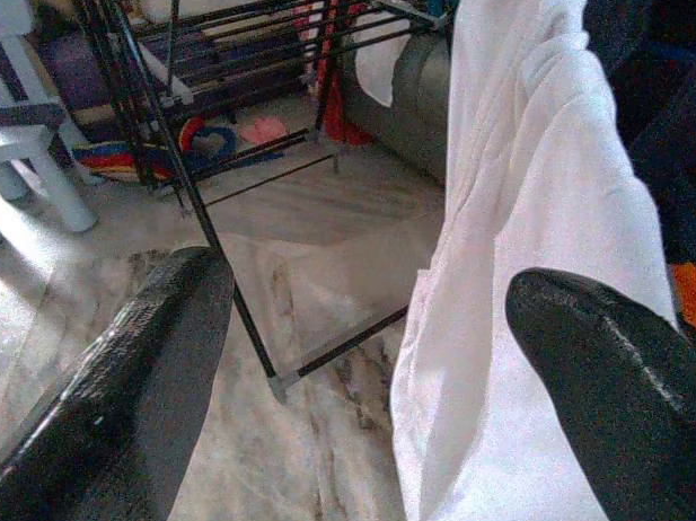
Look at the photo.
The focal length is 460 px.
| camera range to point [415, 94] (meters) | 1.036 |
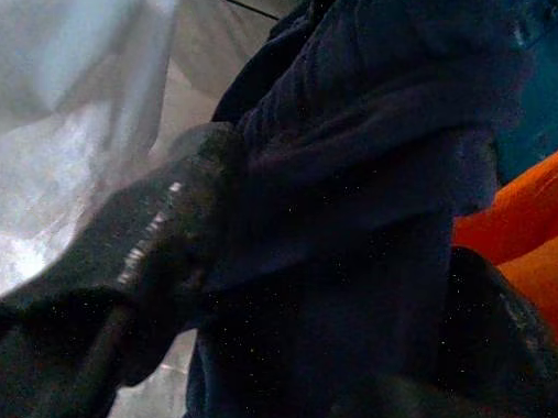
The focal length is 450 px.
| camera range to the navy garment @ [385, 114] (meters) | 0.077 |
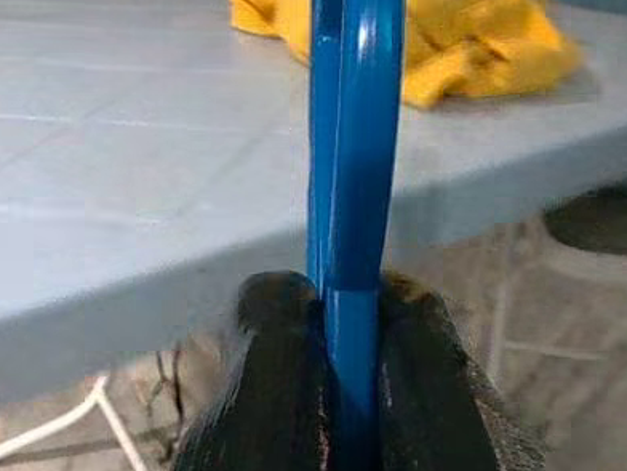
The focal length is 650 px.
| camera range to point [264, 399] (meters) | 0.067 |
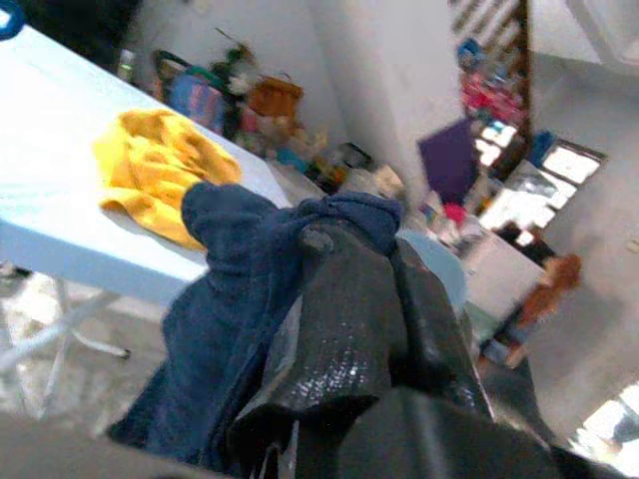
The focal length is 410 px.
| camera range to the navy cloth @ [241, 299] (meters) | 0.110 |
